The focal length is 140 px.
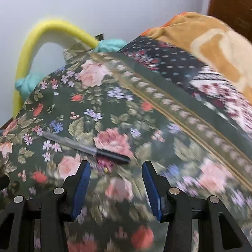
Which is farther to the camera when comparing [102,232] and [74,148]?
[74,148]

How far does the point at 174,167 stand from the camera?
182 mm

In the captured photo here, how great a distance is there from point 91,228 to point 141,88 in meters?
0.232

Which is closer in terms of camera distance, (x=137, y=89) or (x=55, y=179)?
(x=55, y=179)

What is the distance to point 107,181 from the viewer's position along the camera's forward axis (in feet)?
0.561

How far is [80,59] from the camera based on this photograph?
0.244m

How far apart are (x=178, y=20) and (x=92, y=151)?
0.424 m

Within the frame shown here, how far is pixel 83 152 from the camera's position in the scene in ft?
0.601

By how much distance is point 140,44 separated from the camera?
28.4 centimetres

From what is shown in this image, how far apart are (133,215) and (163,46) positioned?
0.312m

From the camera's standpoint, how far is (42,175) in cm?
15.4

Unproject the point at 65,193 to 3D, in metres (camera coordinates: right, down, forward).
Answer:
(-0.035, 0.040, 0.069)

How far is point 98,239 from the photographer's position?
11.4 centimetres

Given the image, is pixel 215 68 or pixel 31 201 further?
pixel 215 68

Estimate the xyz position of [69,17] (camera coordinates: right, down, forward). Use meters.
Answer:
(-0.305, -0.635, 0.569)

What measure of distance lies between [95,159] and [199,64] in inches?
10.14

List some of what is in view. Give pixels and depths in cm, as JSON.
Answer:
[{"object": "knife", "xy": [85, 147], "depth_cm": 18.4}, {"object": "floral blanket", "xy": [141, 121], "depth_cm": 21.9}]

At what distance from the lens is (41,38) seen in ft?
1.742
